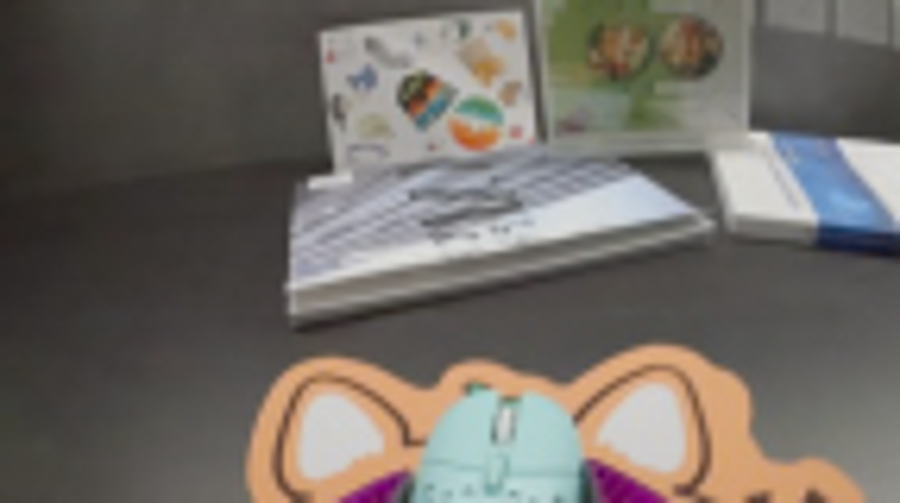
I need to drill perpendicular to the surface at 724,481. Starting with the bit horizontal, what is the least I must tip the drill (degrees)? 89
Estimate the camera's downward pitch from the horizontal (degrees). 28
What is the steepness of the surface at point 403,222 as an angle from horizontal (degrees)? 1
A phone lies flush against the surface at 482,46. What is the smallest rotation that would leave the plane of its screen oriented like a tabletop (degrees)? 75
